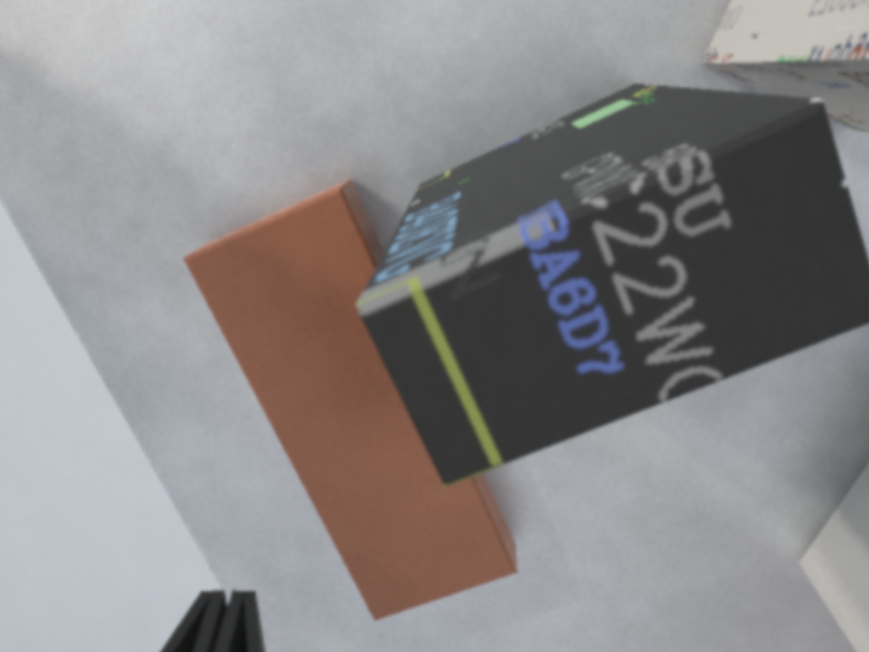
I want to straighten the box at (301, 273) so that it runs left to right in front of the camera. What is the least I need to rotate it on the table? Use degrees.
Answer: 67
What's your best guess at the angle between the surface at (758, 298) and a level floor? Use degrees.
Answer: 0
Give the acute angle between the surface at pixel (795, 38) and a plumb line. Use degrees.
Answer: 0
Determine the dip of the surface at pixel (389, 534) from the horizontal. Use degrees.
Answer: 0
